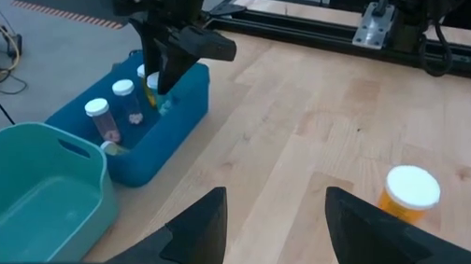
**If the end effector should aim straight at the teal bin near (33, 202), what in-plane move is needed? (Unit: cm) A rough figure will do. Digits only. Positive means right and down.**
[-26, 12]

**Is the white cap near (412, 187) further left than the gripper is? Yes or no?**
No

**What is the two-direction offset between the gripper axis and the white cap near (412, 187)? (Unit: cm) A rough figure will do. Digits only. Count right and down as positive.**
[13, 7]

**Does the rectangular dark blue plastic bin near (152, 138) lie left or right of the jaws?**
left

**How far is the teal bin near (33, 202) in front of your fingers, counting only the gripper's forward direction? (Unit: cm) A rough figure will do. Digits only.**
20

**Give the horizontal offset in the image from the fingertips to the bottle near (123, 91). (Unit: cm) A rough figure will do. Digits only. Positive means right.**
-17

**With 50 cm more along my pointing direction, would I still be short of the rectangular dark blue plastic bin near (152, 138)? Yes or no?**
No

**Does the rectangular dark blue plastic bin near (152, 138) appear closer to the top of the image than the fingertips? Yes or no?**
Yes

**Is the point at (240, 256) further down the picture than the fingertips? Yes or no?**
Yes

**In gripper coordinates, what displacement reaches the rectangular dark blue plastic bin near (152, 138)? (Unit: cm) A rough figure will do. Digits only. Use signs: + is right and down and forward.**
[-12, 5, 22]

